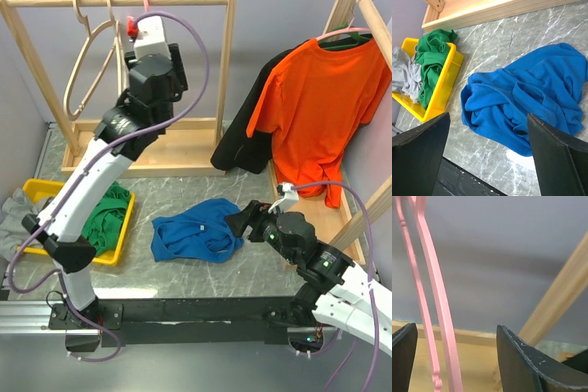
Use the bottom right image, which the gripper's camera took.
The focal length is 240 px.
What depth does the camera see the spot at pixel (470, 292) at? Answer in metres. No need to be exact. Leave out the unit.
0.62
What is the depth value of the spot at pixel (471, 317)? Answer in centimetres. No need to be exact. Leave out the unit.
69
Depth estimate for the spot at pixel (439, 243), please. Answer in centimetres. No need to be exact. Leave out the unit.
50
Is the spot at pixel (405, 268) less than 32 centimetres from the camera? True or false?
false
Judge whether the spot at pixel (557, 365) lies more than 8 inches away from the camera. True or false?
false
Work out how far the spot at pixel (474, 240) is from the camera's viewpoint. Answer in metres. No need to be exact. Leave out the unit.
0.50
